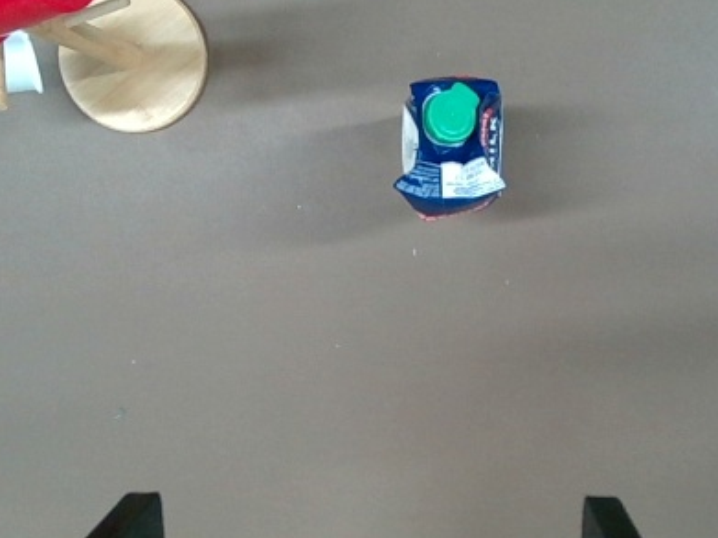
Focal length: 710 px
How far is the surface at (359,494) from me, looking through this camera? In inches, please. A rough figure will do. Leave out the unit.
26
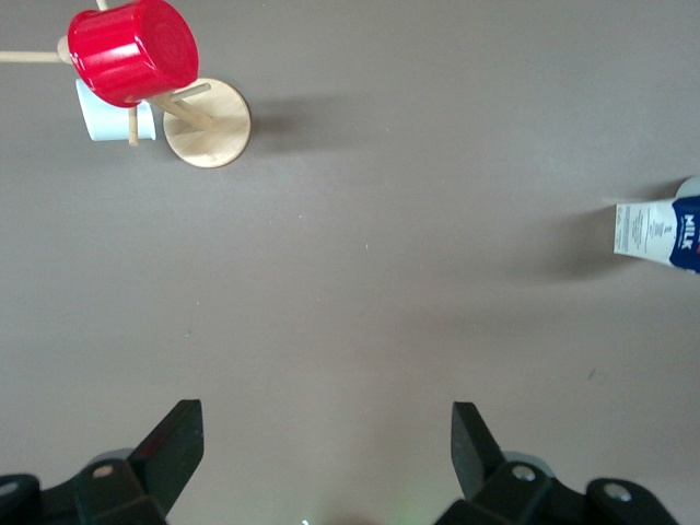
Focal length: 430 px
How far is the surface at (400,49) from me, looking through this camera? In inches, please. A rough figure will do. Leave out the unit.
23
